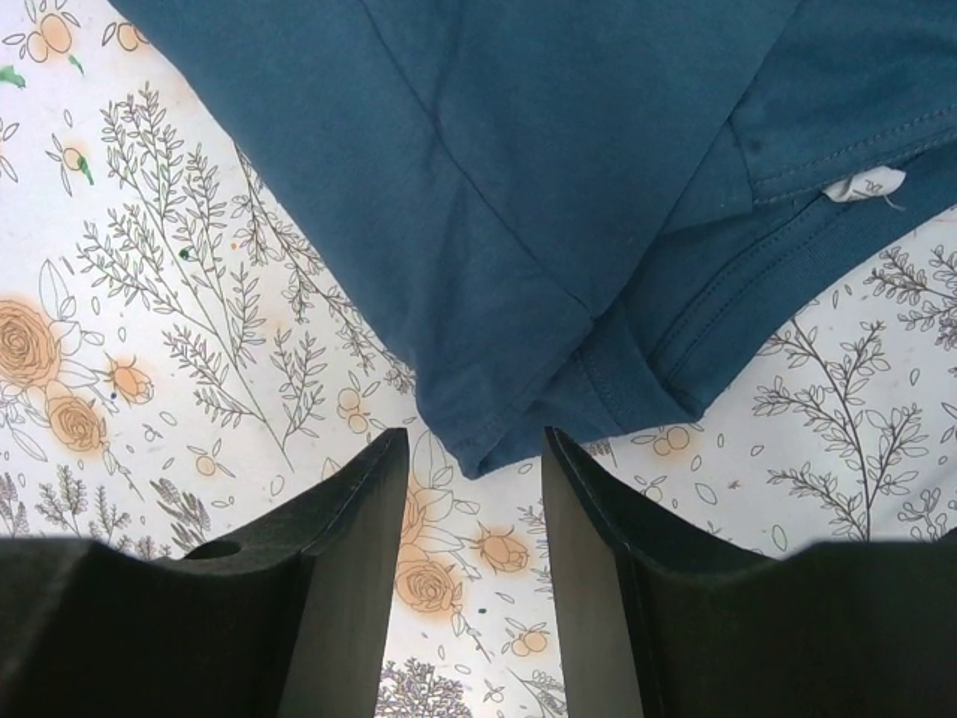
Should the TCP slide left or right to align with the small white tag?
Options: right | left
right
How far ahead of your fingertips is the small white tag, counting only the way the gripper faces?
Options: 7 centimeters | 9 centimeters | 14 centimeters | 20 centimeters
7 centimeters
